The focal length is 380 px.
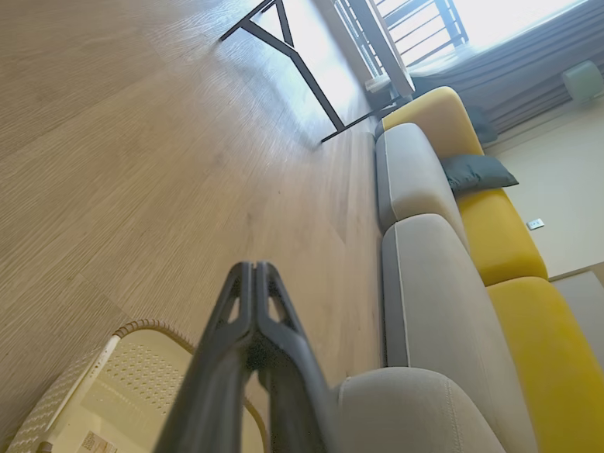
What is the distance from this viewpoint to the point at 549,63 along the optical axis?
3.347m

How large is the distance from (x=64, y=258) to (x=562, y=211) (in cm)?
298.3

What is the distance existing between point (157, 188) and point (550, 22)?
3671 millimetres

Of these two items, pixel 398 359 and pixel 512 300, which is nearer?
pixel 398 359

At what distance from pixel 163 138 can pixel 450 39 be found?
11.353 feet

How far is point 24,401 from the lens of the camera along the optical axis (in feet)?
1.350

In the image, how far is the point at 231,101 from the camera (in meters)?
1.198

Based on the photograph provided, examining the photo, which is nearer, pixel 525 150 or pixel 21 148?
pixel 21 148

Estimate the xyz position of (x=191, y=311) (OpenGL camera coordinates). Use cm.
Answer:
(-21.1, -16.1, -70.2)

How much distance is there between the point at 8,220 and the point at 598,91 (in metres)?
4.108

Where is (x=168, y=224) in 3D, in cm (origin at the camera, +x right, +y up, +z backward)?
(-27.0, 0.4, -74.2)

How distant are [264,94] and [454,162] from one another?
1916mm

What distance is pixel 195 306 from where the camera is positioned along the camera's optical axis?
28.30 inches

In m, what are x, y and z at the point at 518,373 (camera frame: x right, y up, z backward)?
(0.896, -0.614, -1.665)

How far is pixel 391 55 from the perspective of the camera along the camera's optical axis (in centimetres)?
136.7

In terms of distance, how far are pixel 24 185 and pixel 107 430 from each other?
36.7 cm

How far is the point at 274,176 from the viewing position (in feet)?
4.122

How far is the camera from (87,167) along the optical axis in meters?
0.627

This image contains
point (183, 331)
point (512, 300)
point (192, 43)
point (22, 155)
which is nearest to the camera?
point (22, 155)

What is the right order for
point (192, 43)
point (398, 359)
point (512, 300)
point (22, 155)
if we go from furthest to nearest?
1. point (512, 300)
2. point (398, 359)
3. point (192, 43)
4. point (22, 155)

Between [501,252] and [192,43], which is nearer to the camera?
[192,43]

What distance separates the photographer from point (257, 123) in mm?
1297

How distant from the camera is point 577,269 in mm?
2302
